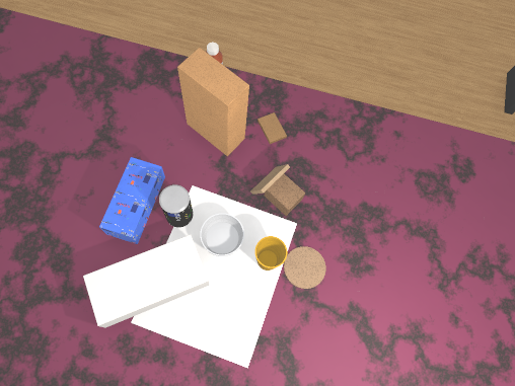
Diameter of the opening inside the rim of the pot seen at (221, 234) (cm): 9.7 cm
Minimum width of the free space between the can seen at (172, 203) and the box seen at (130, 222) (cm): 3.5 cm
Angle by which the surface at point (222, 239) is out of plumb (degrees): 90°
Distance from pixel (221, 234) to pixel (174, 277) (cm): 15.9 cm
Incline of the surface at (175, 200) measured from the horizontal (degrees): 0°
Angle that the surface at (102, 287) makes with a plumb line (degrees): 90°
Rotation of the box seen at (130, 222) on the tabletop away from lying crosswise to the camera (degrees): 73°
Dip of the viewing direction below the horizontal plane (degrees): 70°
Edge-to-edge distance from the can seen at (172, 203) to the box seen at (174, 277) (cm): 4.0 cm
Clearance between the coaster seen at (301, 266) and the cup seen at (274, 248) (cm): 1.5 cm
